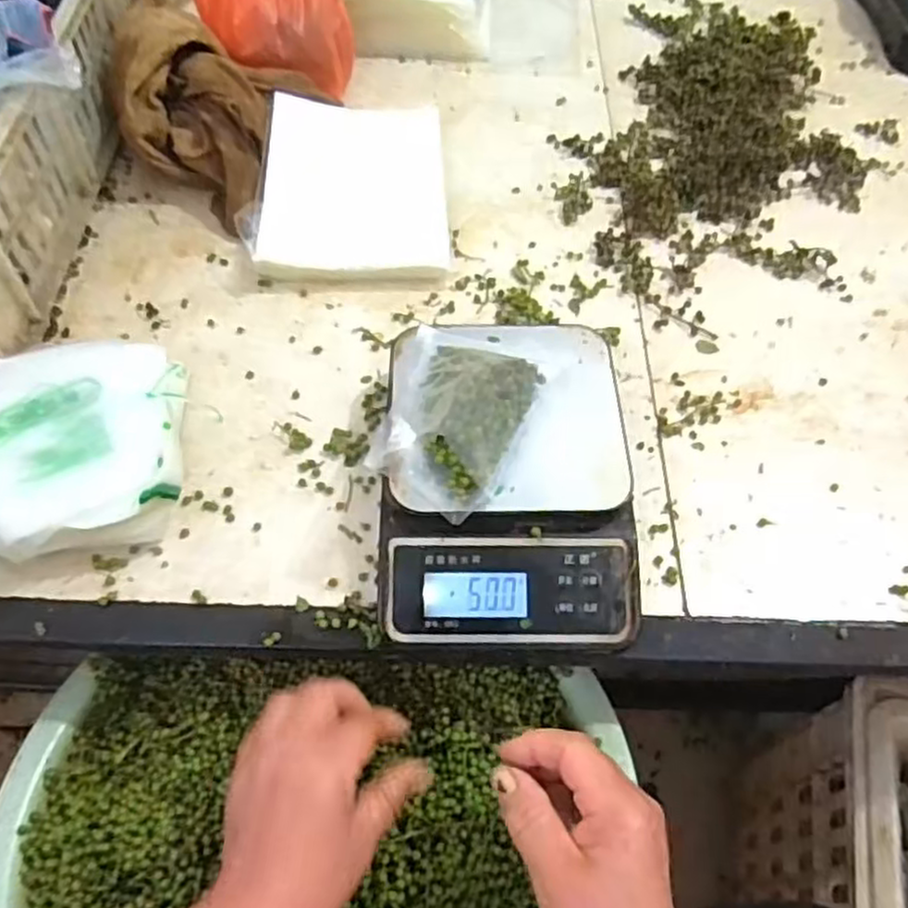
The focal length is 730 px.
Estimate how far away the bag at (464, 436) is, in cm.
44.1
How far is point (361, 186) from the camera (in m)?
0.61
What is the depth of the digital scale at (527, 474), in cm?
45.9
